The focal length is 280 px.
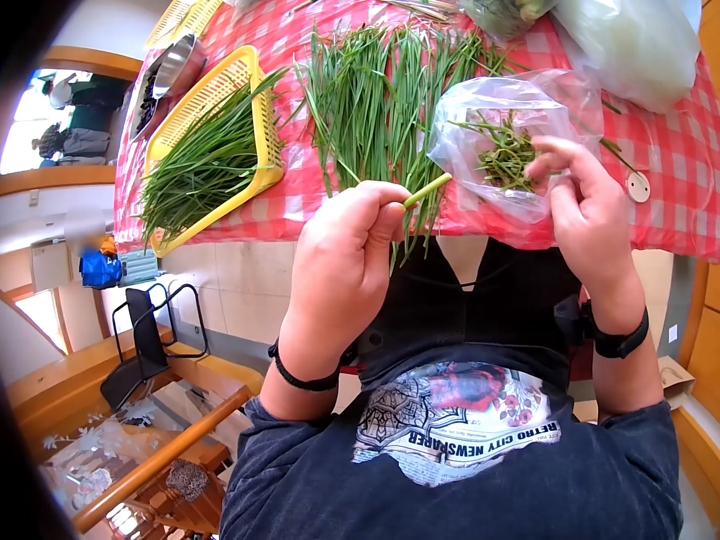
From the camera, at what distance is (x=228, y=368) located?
1433 millimetres

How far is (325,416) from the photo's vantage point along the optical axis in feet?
1.022

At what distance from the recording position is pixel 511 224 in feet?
0.893

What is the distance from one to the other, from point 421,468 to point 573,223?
0.257 m

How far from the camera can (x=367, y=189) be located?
0.172 m

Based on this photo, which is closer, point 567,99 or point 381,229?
point 381,229

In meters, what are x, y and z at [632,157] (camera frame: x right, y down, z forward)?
(0.327, -0.144, 0.193)

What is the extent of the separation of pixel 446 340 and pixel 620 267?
27.8 cm

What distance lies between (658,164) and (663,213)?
68mm

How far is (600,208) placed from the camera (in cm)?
14.5

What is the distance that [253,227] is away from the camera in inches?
16.06

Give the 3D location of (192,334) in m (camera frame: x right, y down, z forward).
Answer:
(-1.258, 0.462, 1.732)

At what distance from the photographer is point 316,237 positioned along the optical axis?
0.176m

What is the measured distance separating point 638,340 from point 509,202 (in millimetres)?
206

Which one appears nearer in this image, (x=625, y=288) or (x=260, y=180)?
(x=625, y=288)

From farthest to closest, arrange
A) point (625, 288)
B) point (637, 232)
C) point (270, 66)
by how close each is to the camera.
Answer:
point (270, 66) > point (637, 232) > point (625, 288)

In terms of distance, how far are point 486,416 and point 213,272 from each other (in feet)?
5.434

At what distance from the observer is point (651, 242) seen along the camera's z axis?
0.658ft

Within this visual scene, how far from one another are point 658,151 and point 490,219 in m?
0.274

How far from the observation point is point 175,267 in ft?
5.596

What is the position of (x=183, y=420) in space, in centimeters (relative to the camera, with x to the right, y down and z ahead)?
(-201.2, 158.4, 222.0)

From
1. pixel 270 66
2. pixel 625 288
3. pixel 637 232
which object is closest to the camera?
pixel 625 288
